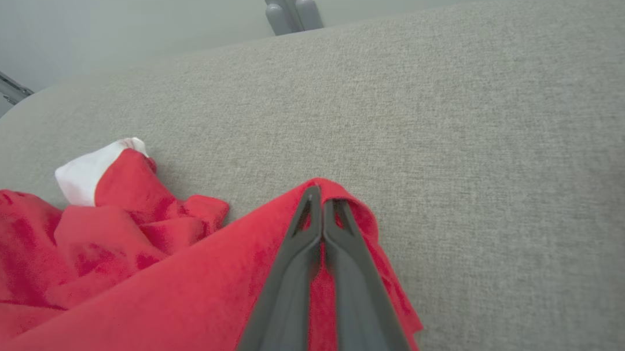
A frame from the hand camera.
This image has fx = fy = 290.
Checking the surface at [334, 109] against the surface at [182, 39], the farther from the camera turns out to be the surface at [182, 39].
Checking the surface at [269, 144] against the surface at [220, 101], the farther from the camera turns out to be the surface at [220, 101].
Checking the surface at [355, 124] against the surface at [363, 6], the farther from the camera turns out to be the surface at [363, 6].
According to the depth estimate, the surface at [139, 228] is 148 millimetres from the camera.
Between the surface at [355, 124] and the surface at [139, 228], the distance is 135 millimetres.
